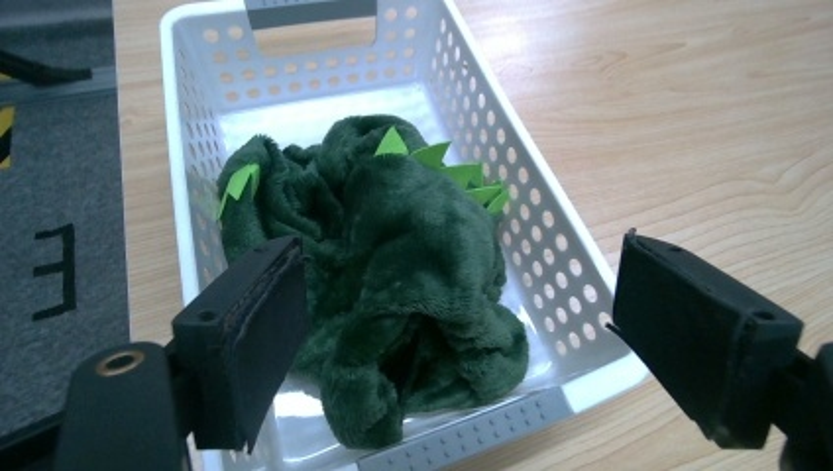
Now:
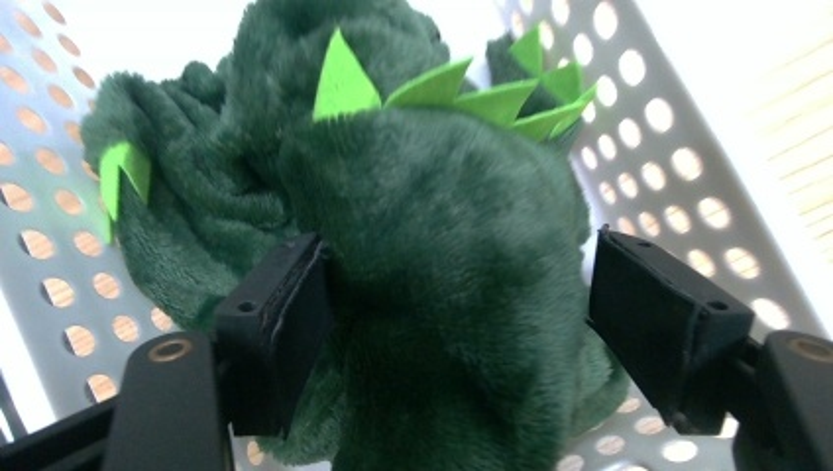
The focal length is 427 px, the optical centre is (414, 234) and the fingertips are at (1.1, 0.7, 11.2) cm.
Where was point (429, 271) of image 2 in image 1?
[422, 212]
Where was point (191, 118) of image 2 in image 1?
[289, 166]
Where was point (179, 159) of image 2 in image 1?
[277, 183]
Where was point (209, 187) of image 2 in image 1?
[285, 204]
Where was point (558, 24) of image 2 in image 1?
[492, 162]
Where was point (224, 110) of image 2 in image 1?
[309, 166]
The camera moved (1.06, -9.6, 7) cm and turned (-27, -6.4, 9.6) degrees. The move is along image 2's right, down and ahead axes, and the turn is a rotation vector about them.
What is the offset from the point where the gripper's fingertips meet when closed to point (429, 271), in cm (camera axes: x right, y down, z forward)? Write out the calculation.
Match in image 1: (422, 212)
Lens distortion: small
Corrected for the turn = (422, 212) rotated by (27, 6.4, -9.6) degrees = (452, -18)
Parallax in y = -18 − 271 = -289 px
Pixels from centre = -18 − 234 = -252 px
Depth = (focal length × move down − pixels from centre × move ahead) ÷ parallax = (427 × (-9.6) − (-252) × 7) ÷ (-289) = (-4099.2 − (-1764)) ÷ (-289) = -2335.2 ÷ (-289) = 8.1 cm
Right of the camera = (x − centre x) × depth ÷ focal length = (429 − 414) × 8.1 ÷ 427 = 0.3 cm
Down from the camera = (y − centre y) × depth ÷ focal length = (271 − 234) × 8.1 ÷ 427 = 0.7 cm
Offset = (right, down, depth) − fingertips = (0.3, 0.7, 8.1) − (1.1, 0.7, 11.2) = (-0.8, 0.0, -3.1) cm
Between the fingers? maybe
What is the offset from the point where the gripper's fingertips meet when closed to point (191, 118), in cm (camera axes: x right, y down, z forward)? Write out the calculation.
Match in image 1: (289, 166)
Lens distortion: small
Corrected for the turn = (289, 166) rotated by (27, 6.4, -9.6) degrees = (290, -45)
Parallax in y = -45 − 118 = -163 px
Pixels from centre = -45 − 234 = -279 px
Depth = (focal length × move down − pixels from centre × move ahead) ÷ parallax = (427 × (-9.6) − (-279) × 7) ÷ (-163) = (-4099.2 − (-1953)) ÷ (-163) = -2146.2 ÷ (-163) = 13.2 cm
Right of the camera = (x − centre x) × depth ÷ focal length = (191 − 414) × 13.2 ÷ 427 = -6.9 cm
Down from the camera = (y − centre y) × depth ÷ focal length = (118 − 234) × 13.2 ÷ 427 = -3.6 cm
Offset = (right, down, depth) − fingertips = (-6.9, -3.6, 13.2) − (1.1, 0.7, 11.2) = (-8.0, -4.3, 2.0) cm
Between the fingers? no
